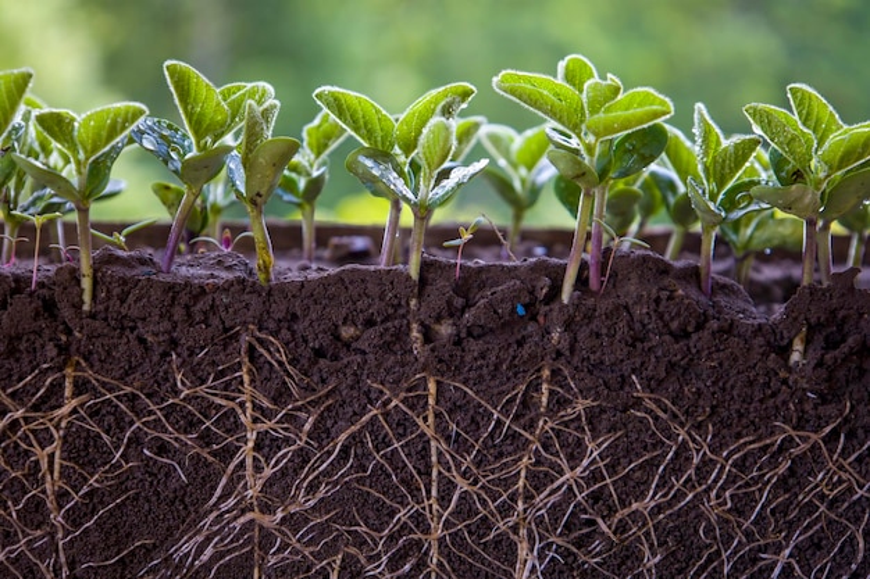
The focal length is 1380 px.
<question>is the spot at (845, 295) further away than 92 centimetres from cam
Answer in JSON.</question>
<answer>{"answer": false}</answer>
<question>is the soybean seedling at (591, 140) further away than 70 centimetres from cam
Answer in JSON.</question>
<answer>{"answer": false}</answer>
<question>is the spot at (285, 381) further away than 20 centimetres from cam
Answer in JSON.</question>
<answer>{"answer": true}</answer>
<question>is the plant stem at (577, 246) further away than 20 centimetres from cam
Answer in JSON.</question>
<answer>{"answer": true}</answer>
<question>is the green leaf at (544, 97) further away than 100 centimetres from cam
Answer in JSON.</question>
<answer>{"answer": false}</answer>
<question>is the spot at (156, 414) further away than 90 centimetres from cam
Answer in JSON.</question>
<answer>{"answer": false}</answer>
